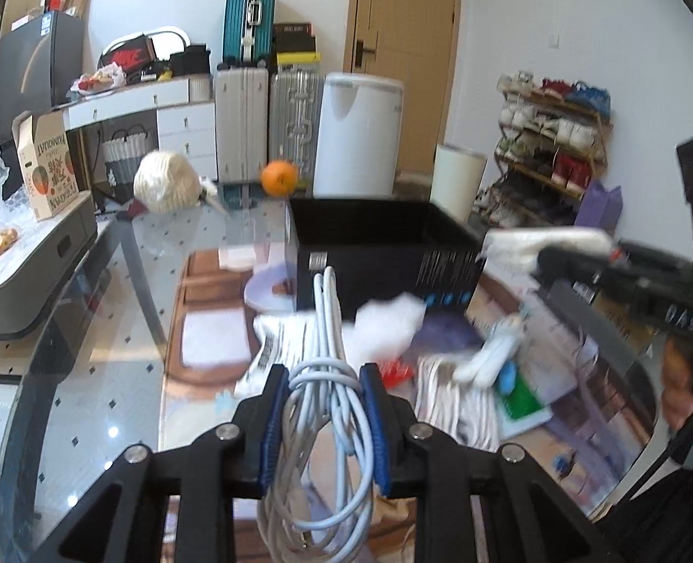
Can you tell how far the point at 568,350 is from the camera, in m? around 0.27 m
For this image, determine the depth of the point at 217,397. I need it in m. around 0.19 m
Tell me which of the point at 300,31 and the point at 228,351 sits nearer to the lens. the point at 228,351
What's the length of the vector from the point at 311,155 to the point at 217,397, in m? around 1.74 m
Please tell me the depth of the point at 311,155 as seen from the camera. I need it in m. around 1.71 m
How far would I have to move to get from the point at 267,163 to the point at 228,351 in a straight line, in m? around 1.69 m
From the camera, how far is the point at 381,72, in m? around 1.94 m
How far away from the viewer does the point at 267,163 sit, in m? around 1.69 m
